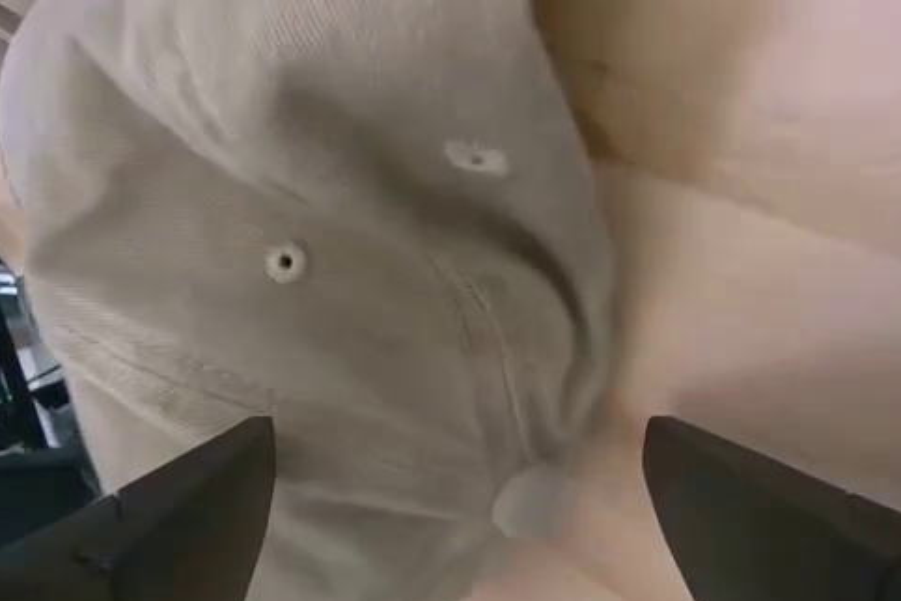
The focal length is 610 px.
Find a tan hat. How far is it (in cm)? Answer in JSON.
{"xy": [319, 262], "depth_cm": 10.5}
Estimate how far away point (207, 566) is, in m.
0.078
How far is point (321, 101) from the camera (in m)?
0.085
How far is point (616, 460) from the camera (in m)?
0.127
